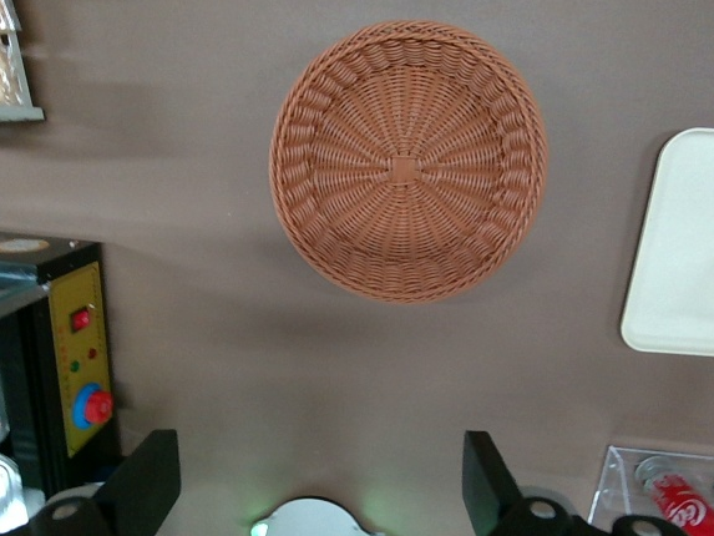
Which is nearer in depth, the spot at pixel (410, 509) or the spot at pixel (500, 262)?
the spot at pixel (500, 262)

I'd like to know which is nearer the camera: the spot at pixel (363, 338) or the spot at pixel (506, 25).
the spot at pixel (506, 25)

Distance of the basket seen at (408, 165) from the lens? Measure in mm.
554 mm

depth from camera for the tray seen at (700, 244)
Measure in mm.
562 mm

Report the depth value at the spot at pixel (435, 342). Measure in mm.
625 mm

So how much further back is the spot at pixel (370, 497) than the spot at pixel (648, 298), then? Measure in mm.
118 mm

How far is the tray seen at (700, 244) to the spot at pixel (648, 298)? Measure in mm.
83 mm

